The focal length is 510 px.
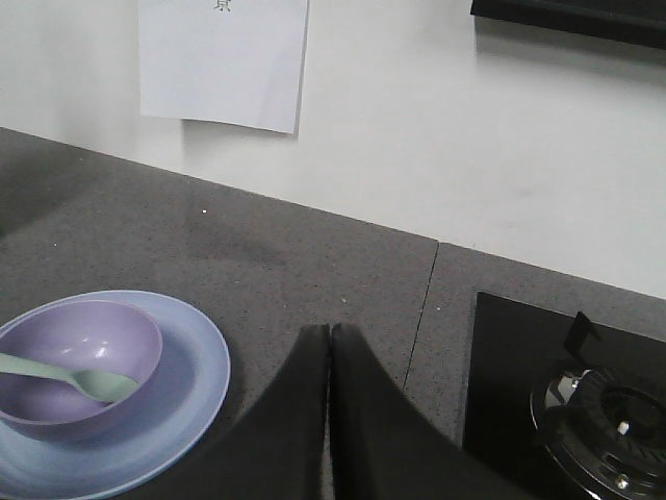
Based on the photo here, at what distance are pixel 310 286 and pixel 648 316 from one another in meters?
0.410

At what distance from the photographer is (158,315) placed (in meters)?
0.517

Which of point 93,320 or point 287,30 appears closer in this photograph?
point 93,320

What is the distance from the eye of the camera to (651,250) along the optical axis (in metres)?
0.644

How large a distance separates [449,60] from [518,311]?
306 mm

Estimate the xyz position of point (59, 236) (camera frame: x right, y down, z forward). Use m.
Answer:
(-0.339, 0.005, 0.637)

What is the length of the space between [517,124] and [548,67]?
71 millimetres

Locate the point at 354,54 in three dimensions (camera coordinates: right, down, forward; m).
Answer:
(0.023, -0.222, 0.642)

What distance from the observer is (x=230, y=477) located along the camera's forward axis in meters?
0.061

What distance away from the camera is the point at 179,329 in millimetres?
505

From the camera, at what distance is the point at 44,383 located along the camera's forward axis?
17.08 inches

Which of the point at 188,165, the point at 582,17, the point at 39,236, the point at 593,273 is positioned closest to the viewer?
the point at 582,17

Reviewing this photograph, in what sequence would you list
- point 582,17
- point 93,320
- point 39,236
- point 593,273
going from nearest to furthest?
point 93,320
point 582,17
point 39,236
point 593,273

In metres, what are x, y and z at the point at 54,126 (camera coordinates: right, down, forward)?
(-0.460, -0.175, 0.850)

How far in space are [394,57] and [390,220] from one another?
8.85 inches

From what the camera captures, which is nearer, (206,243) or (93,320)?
(93,320)

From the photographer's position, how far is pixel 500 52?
1.934 ft

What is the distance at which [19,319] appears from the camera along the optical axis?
473 mm

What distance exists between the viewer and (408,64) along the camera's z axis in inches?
24.69

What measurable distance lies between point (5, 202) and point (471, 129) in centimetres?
61.5

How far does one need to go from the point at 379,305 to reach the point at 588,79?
341 millimetres

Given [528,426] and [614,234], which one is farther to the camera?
[614,234]

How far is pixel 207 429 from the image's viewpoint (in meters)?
0.432
